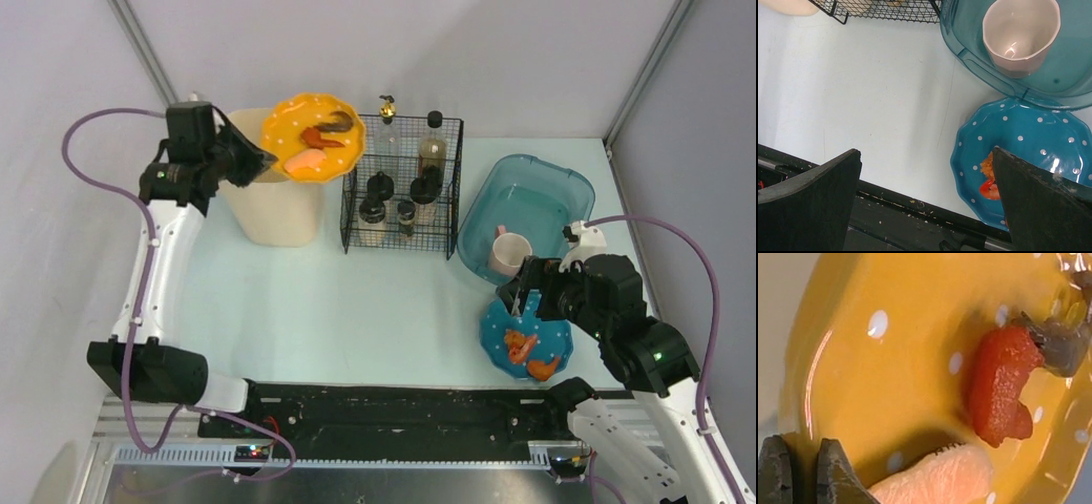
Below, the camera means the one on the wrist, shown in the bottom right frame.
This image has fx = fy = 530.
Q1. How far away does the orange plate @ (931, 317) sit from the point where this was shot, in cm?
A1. That's 17.6 cm.

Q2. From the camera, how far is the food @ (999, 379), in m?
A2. 0.196 m from the camera.

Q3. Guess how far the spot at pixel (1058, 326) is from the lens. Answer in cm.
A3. Approximately 23.2 cm.

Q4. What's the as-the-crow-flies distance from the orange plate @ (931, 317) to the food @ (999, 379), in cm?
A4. Straight line: 3.7 cm.

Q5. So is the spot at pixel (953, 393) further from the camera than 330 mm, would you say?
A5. No.

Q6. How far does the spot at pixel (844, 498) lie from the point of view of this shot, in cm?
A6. Looks like 9.6 cm.

